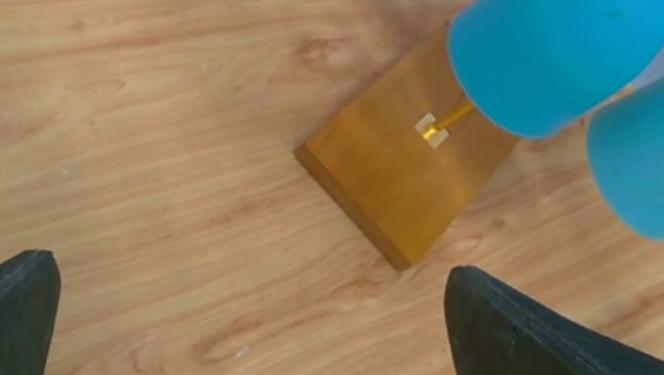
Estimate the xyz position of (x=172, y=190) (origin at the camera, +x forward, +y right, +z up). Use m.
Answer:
(0.480, -0.109, -0.002)

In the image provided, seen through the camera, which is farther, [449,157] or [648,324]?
[648,324]

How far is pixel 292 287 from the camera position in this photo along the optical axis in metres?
0.497

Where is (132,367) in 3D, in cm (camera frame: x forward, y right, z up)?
(42.3, -12.1, -10.9)

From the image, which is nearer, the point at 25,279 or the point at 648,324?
the point at 25,279

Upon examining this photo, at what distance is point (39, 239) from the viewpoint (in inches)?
16.68

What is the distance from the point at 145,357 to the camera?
0.430 metres

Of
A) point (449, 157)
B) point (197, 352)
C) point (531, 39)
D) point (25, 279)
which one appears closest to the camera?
point (25, 279)

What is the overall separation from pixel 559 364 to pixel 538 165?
0.588 m

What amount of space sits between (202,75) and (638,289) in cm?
42.5

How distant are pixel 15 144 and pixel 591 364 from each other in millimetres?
419

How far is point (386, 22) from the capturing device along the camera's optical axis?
641 millimetres

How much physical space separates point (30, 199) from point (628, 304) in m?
0.502

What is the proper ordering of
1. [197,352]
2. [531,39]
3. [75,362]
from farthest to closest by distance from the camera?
[197,352] > [75,362] > [531,39]

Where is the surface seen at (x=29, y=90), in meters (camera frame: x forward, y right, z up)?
(0.455, -0.201, 0.064)

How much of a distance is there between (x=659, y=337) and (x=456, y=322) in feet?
1.910

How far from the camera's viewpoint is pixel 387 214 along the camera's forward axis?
53.8cm

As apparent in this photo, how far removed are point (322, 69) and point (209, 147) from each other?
0.131m

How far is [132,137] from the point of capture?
48.0 cm

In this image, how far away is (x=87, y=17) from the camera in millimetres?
498

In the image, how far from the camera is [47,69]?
0.468 meters

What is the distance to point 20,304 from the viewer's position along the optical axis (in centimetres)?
12.2
